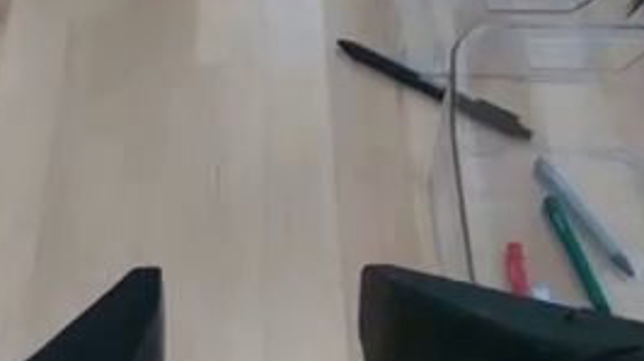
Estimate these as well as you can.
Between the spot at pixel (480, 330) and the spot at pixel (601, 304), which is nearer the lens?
spot at pixel (480, 330)
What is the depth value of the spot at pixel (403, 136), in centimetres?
54.2
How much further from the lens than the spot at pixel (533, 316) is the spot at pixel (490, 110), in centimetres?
47.9
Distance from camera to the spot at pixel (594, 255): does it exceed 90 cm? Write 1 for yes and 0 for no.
0
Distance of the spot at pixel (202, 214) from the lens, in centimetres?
49.4
